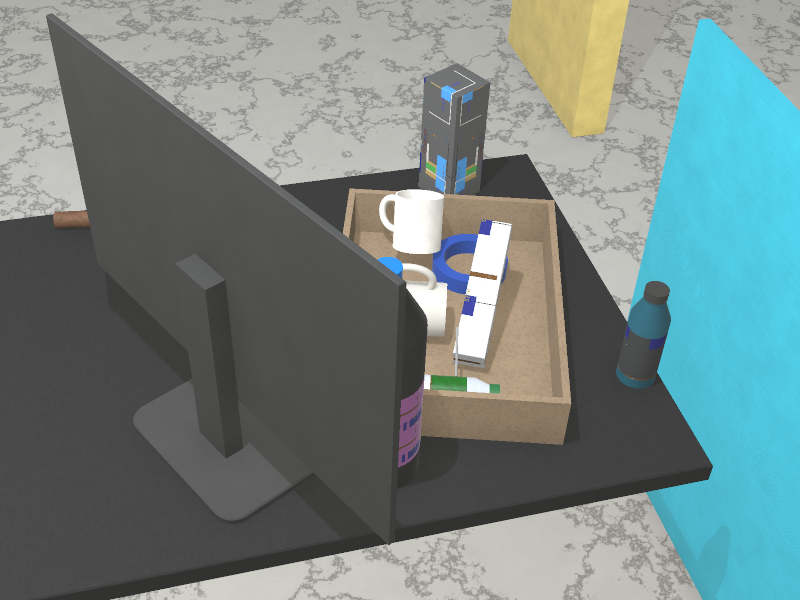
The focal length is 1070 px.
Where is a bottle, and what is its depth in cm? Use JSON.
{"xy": [645, 337], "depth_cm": 133.8}
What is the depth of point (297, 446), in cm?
116.5
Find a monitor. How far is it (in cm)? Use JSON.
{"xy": [243, 304], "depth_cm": 110.7}
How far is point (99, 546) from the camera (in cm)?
119.6
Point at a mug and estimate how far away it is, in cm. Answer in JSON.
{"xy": [415, 220], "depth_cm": 149.7}
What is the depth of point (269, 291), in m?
1.045
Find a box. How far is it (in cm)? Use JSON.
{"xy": [482, 293], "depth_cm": 141.3}
